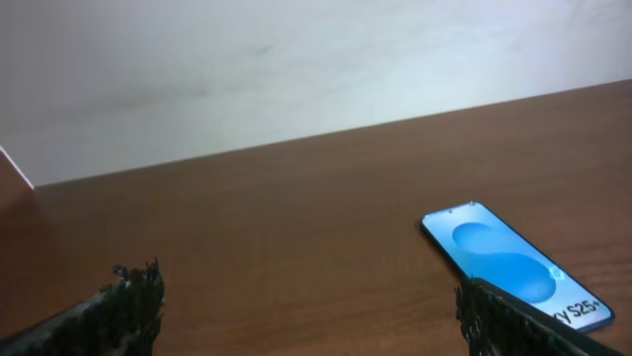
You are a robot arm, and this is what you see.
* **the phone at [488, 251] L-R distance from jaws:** Right 162 millimeters.
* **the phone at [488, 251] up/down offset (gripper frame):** Down 122 millimeters.
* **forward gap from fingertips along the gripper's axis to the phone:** 169 millimeters.
